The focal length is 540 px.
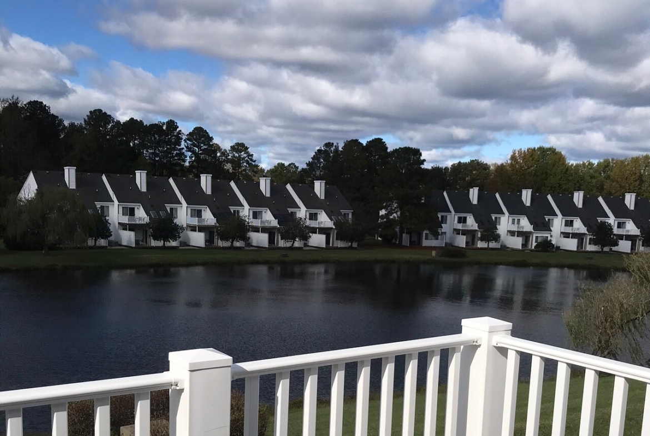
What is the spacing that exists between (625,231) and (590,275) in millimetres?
31185

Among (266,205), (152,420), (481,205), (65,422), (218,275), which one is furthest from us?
(481,205)

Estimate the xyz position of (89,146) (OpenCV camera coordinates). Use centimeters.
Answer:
(-3074, -929, 7031)

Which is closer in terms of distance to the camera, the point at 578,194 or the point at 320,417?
the point at 320,417

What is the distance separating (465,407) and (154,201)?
54031 mm

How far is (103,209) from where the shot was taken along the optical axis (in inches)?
2028

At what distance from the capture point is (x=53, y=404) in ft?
7.20

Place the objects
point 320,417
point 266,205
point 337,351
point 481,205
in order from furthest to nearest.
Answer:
1. point 481,205
2. point 266,205
3. point 320,417
4. point 337,351

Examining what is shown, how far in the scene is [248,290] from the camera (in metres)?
32.6

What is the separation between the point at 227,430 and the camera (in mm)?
2648

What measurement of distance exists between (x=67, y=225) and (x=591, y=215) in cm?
6496

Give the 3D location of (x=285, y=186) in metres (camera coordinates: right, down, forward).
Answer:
(-4.85, -3.87, 65.69)

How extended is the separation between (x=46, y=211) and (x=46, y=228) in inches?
48.2

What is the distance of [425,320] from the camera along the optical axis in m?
26.3

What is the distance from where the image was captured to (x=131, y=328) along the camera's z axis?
22047mm

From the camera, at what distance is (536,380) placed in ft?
10.8

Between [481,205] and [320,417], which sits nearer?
[320,417]

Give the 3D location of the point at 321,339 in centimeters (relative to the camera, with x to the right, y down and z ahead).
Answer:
(-12, 489, 2173)

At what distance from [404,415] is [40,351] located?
18.5 m

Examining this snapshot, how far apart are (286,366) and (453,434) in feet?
4.79

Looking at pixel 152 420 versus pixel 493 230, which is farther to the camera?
pixel 493 230

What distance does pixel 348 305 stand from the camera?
29.2 meters

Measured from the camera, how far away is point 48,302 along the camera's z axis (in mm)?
26438
